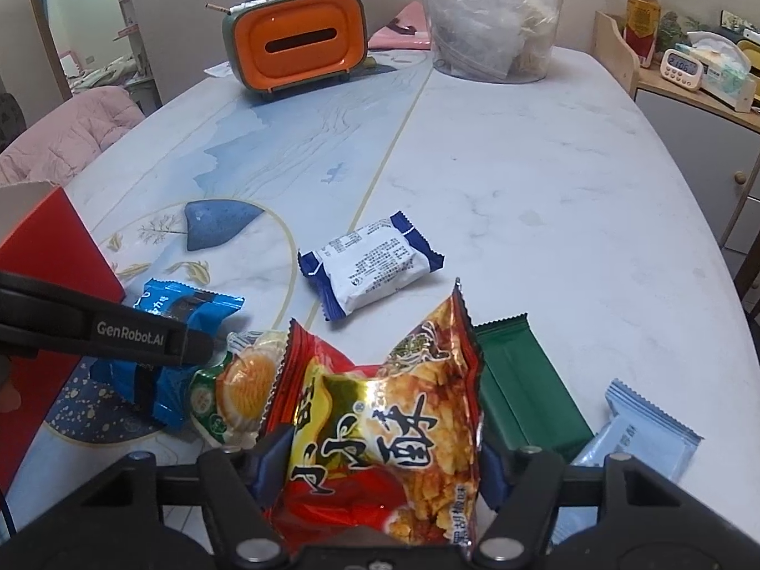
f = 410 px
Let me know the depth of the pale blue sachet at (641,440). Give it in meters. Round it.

around 0.16 meters

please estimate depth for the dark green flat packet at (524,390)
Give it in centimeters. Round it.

around 20 centimeters

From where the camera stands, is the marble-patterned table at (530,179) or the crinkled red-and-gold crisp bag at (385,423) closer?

the crinkled red-and-gold crisp bag

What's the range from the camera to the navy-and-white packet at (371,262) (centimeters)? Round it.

around 25 centimeters

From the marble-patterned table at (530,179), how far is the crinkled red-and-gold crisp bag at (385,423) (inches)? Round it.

around 12 inches

